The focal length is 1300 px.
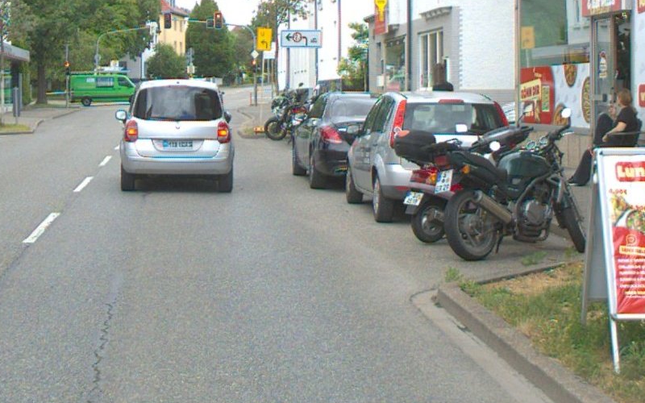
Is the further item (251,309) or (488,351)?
(251,309)

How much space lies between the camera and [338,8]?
5170cm

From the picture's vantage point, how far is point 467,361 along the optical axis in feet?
24.9

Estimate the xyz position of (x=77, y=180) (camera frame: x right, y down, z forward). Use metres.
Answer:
(-3.99, -0.31, 21.04)

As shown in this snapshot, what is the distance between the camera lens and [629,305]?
23.2ft

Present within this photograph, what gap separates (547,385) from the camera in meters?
6.98

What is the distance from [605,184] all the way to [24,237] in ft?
24.5

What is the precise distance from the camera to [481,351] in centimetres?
792

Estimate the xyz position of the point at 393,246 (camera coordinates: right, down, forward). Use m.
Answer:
(0.67, 0.40, 12.75)

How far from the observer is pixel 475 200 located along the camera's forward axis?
11730 mm

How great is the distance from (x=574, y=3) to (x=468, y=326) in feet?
56.5

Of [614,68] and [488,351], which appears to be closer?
[488,351]

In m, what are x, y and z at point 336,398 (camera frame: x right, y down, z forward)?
(0.06, 0.93, 6.62)

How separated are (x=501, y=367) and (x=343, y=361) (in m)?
0.88

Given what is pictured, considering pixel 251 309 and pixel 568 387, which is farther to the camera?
pixel 251 309

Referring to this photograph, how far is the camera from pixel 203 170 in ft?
59.5

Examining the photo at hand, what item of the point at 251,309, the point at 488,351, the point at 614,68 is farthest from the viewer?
the point at 614,68

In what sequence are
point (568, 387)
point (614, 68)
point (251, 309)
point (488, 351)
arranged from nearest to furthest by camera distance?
point (568, 387)
point (488, 351)
point (251, 309)
point (614, 68)

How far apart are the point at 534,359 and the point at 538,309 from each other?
1.20m

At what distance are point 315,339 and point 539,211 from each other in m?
4.56

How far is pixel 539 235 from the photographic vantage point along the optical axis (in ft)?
40.1

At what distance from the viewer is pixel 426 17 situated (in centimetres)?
3375

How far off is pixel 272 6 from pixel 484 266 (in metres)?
29.2
